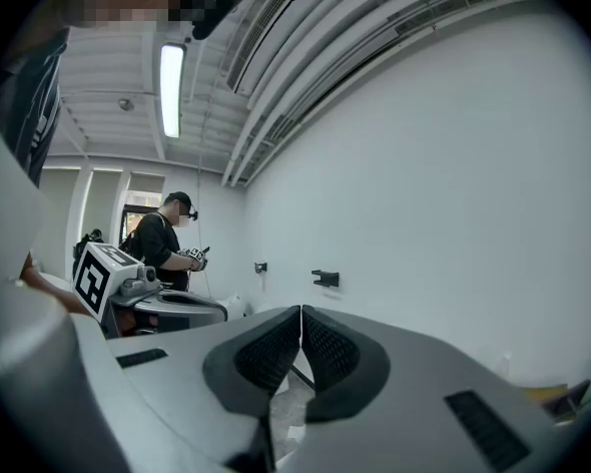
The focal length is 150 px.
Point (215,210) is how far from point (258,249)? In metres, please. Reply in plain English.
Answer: 1.20 m
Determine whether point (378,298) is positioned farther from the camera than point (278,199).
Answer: nope
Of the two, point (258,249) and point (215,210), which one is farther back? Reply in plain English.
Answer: Point (215,210) lies farther out.
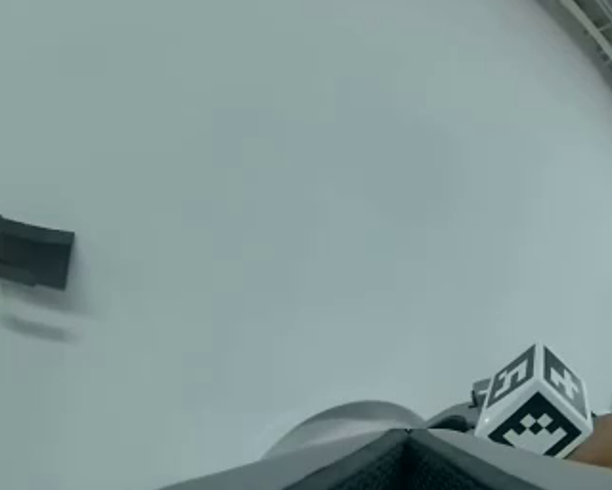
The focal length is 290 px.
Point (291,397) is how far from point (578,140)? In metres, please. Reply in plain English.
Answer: 1.30 m
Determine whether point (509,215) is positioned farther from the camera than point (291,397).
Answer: yep
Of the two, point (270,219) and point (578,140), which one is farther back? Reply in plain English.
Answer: Point (578,140) lies farther out.
